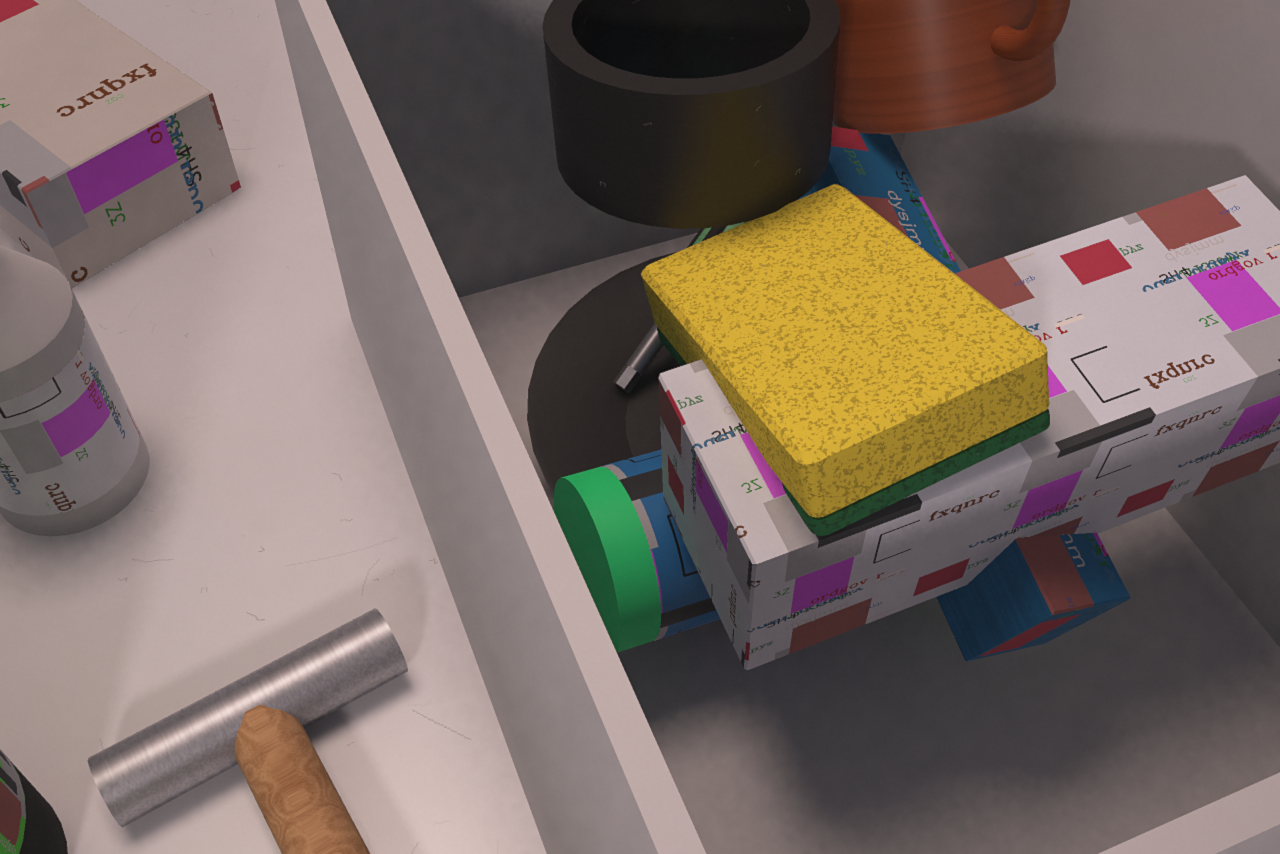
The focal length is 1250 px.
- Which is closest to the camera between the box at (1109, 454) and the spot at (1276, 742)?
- The box at (1109, 454)
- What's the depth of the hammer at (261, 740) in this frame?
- Around 0.433 meters
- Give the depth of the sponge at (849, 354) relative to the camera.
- Around 0.339 meters
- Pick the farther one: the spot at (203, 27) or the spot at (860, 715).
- The spot at (203, 27)
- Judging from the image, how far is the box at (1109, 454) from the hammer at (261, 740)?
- Around 0.295 meters
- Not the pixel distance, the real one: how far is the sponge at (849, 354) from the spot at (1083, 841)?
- Around 0.216 meters
